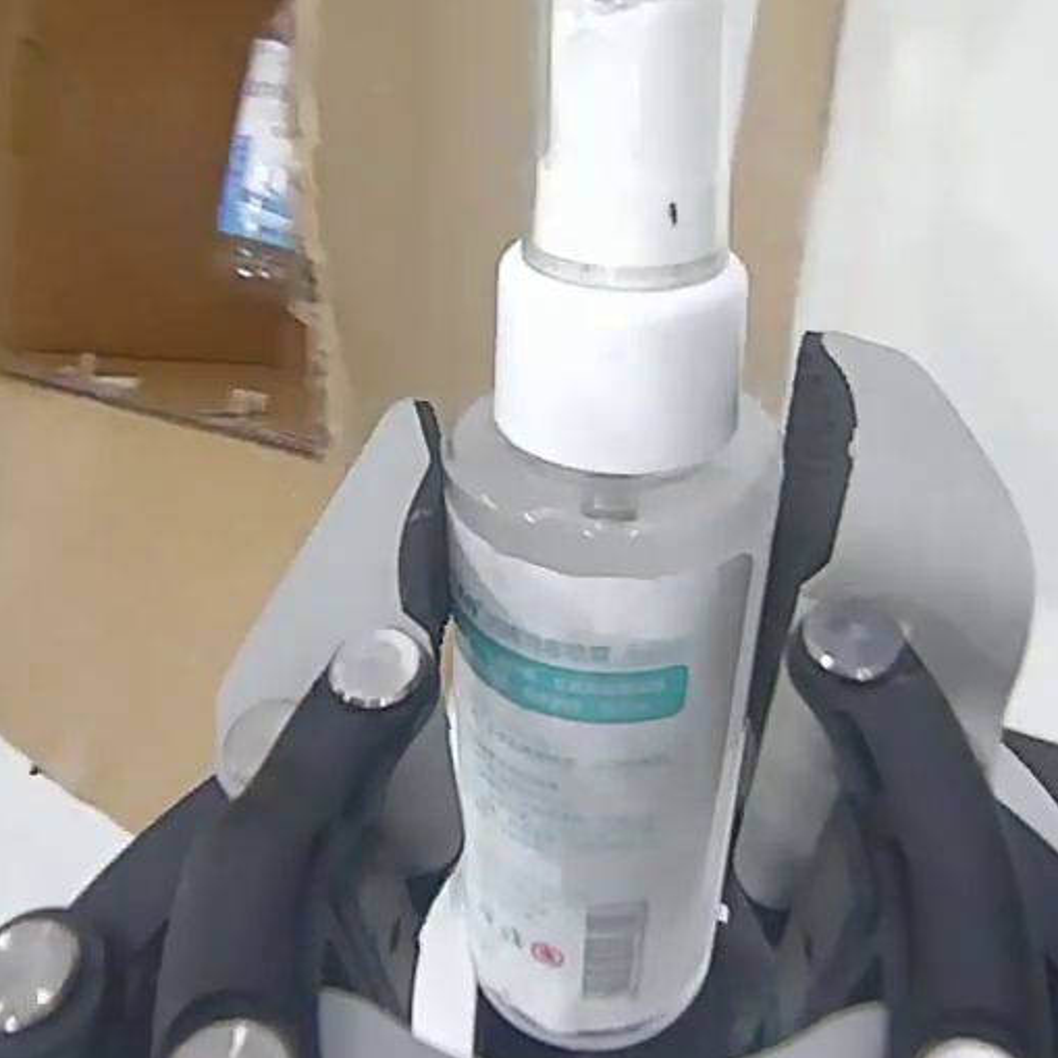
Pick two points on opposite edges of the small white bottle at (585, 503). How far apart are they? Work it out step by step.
Actual span ~ 3.4 cm
Endpoints: (450, 503), (776, 503)
Span in pixels = 776 - 450 = 326 px
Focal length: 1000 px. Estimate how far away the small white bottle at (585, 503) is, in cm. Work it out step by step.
Distance from the camera = focal length * actual span / span in pixels = 1000 * 3.4 / 326 = 10.4 cm
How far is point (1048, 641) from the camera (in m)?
0.329
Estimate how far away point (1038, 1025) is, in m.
0.062
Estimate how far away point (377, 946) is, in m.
0.077
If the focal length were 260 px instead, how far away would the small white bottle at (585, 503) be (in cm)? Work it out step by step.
Distance from the camera = focal length * actual span / span in pixels = 260 * 3.4 / 326 = 2.7 cm
